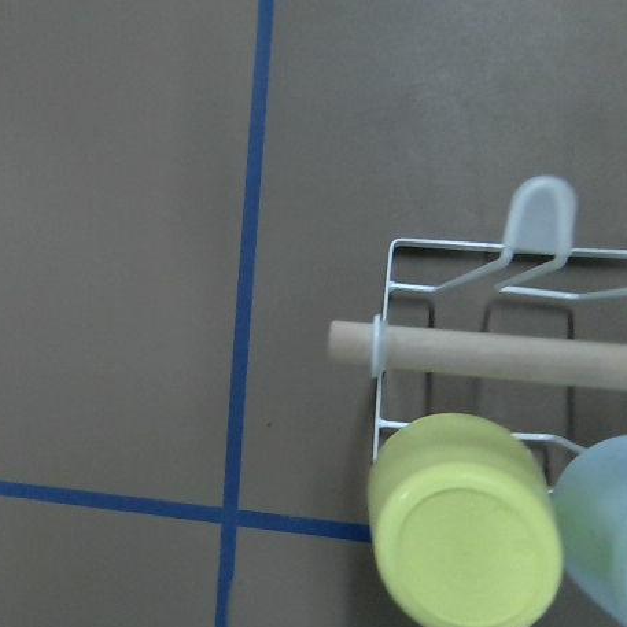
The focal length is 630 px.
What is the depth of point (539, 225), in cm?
20.4
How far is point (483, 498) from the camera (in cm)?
20.0
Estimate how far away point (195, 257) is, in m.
0.397
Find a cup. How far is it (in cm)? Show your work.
Location: (461, 517)
Opposite edges: (373, 549), (550, 507)
Span in pixels = sqrt((550 - 373)^2 + (549 - 507)^2) = 182 px
Actual span: about 5.7 cm
Depth = focal length * actual span / span in pixels = 630 * 5.7 / 182 = 19.7 cm
